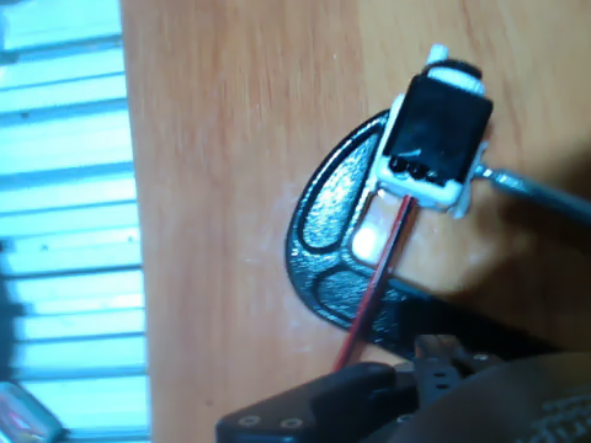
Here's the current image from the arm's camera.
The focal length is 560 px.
Could you work out the distance between pixel 78,379 and the point @ 381,277, in m?
=> around 0.224 metres
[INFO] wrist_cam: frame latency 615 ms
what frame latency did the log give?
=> 615 ms
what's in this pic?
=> A small white and black device with a red and black lead coming out of it, over a wooden surface with gripper parts at the bottom edge.
How far away from the viewer does pixel 88,411 sit, in m?
=> around 0.399 metres
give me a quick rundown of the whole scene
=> Wrist view over a wood-grain surface, with a bright bluish slatted area along the left side. A small boxy device and some dark metal hardware sit right of center, and dark gripper parts poke in at the bottom right. The image is a bit blurry.
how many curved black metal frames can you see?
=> There's one.
What depth would a depth sensor at the camera report for the point @ 381,277, in m?
=> around 0.349 metres
